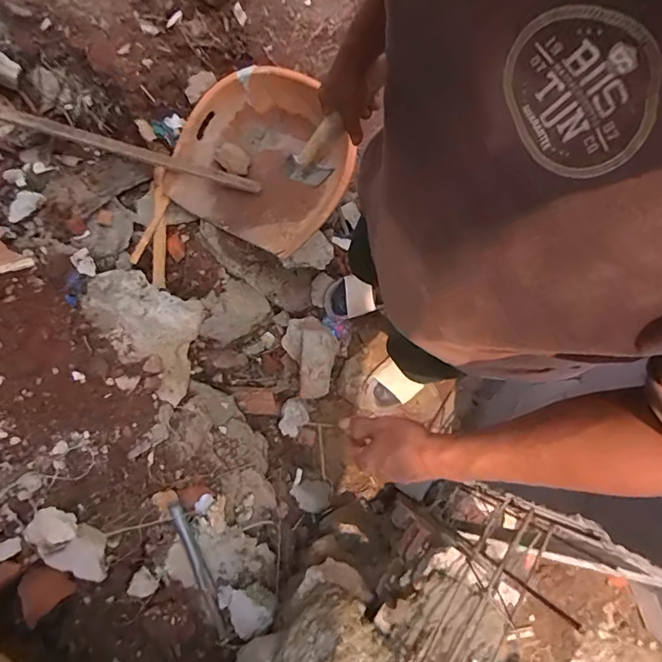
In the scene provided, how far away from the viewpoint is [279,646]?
840 millimetres

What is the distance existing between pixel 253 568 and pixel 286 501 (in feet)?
0.561

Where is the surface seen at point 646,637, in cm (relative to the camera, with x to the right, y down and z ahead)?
(93.5, 91.0, 138.7)

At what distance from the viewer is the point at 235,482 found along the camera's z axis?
105.5 centimetres

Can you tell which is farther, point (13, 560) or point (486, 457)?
point (13, 560)

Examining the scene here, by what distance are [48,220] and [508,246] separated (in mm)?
1037

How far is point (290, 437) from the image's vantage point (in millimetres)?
1205

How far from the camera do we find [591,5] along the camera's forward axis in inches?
7.26

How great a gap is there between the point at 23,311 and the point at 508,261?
877mm

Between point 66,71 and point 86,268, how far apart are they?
0.523m

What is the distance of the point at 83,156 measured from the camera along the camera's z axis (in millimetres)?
1163

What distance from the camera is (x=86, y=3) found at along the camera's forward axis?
1.100 meters

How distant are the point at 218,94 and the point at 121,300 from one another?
0.558 metres

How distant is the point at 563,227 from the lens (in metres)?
0.251

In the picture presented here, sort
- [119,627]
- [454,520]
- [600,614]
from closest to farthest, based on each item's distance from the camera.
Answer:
[119,627] → [454,520] → [600,614]

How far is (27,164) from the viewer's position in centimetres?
110.1

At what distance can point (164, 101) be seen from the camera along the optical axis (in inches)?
46.15

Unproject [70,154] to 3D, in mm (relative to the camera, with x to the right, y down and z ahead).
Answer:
(-638, -433, 1148)

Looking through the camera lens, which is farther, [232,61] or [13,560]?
[232,61]

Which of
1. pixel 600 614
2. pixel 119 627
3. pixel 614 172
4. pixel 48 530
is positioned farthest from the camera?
pixel 600 614

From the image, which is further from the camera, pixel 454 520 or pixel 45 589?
pixel 454 520

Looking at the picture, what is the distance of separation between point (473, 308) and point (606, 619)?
148.4 cm

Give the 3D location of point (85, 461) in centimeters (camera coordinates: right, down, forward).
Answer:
(-45.0, 23.9, 85.7)
